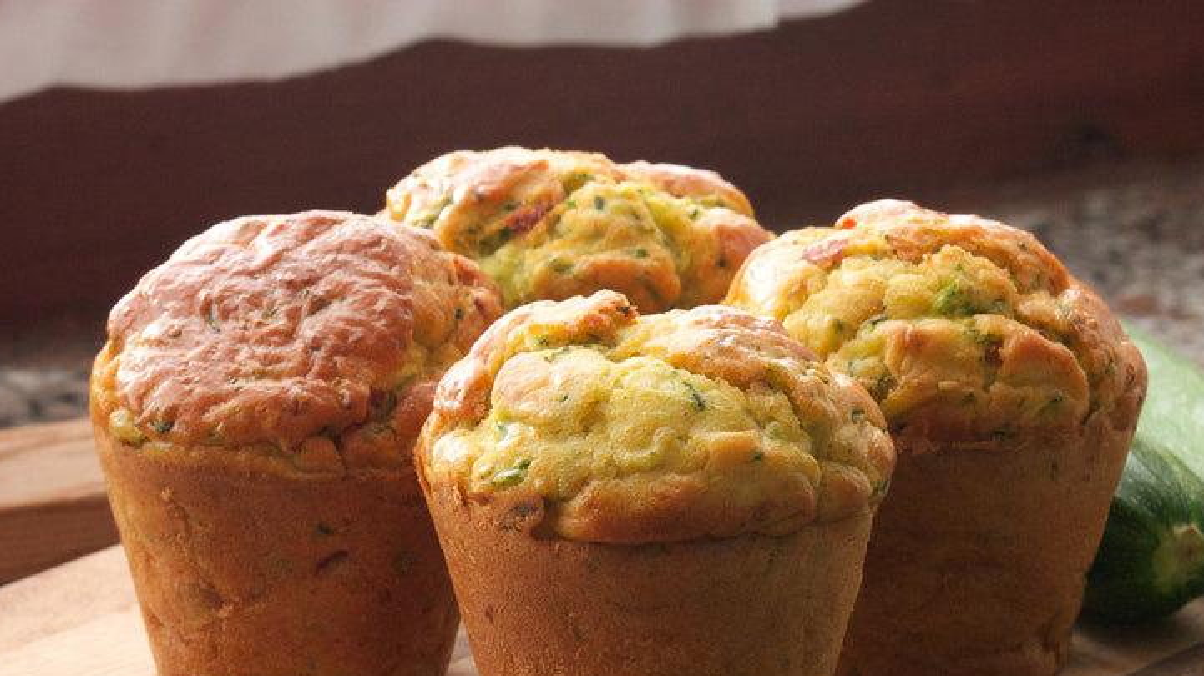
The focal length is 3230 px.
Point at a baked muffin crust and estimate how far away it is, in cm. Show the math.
Pixel: (652, 424)
Edge pixels: (435, 408), (892, 448)
Size in pixels = √((892 - 435)² + (448 - 408)²) = 459 px
True size ≈ 7.2 cm
Distance = focal length × true size / size in pixels = 3230 × 7.2 / 459 = 50.7 cm
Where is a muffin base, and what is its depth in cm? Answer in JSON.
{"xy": [653, 663], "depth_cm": 51.3}
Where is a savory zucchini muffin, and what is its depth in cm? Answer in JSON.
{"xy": [653, 551], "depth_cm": 50.2}
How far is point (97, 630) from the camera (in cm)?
60.8
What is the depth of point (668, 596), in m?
0.506
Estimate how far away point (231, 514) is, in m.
0.548
